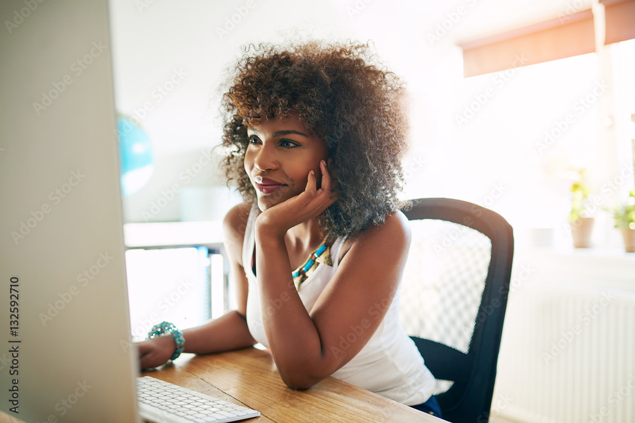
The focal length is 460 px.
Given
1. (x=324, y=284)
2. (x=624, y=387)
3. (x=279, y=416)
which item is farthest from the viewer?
(x=624, y=387)

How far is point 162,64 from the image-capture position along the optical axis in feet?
7.28

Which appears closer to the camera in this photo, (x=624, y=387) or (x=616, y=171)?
(x=624, y=387)

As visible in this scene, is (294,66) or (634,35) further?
(634,35)

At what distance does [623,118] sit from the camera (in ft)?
7.58

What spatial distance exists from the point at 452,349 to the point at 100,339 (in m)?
0.83

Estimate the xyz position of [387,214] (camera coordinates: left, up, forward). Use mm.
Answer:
(-158, -7, 1042)

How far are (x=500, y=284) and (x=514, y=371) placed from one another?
4.79 ft

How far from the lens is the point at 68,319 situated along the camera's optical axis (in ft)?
1.34

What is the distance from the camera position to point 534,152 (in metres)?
2.56

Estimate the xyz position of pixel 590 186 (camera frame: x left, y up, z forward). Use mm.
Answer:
(-1359, 127, 2289)

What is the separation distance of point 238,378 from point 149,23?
6.04 ft

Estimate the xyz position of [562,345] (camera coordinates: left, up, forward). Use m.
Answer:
(-1.06, -0.58, 1.98)

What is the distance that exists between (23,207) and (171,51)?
6.59 feet

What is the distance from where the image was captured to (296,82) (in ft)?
3.23

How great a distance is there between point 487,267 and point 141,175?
5.03ft

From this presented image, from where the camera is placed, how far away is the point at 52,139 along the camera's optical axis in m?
0.40

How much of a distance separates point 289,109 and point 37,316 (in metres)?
0.67

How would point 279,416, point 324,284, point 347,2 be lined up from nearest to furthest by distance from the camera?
point 279,416
point 324,284
point 347,2

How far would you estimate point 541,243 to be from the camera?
229 centimetres

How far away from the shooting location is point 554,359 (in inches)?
79.2

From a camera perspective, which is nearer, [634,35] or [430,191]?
[634,35]

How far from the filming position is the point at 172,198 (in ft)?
7.76
